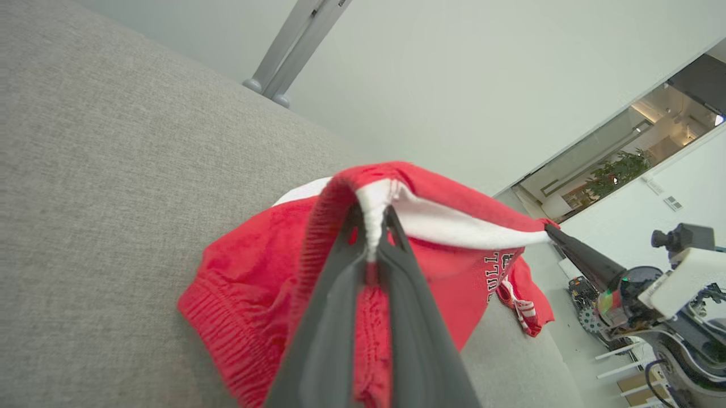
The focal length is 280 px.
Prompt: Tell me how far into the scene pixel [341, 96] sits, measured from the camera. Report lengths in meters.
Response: 0.67 m

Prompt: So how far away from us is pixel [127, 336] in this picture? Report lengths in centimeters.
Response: 12 cm

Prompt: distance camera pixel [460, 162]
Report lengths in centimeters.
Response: 97 cm

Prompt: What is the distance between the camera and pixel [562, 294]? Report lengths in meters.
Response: 2.39 m

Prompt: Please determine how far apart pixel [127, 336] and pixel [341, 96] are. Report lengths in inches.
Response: 25 in

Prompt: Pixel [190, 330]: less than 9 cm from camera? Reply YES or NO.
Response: NO

